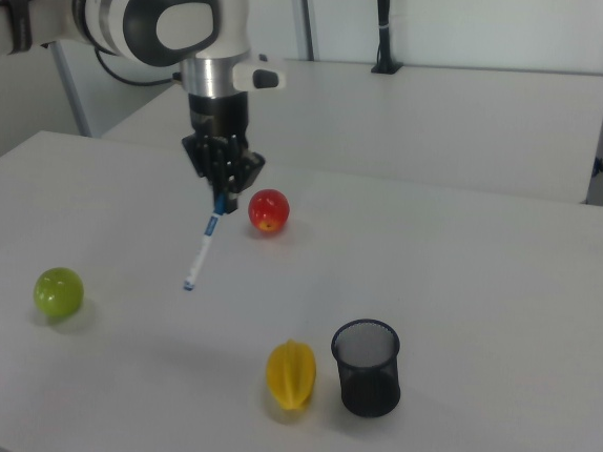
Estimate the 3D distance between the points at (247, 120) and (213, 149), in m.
0.063
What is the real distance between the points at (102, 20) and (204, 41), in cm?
10.7
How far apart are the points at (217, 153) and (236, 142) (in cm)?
3.4
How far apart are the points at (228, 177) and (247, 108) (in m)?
0.095
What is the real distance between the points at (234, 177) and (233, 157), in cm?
5.1
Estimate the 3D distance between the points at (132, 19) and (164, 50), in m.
0.044
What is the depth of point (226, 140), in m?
0.811
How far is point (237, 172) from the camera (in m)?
0.852
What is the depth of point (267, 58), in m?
0.781
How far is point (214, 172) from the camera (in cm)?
85.7
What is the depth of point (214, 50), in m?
0.729
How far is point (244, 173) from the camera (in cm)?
81.4
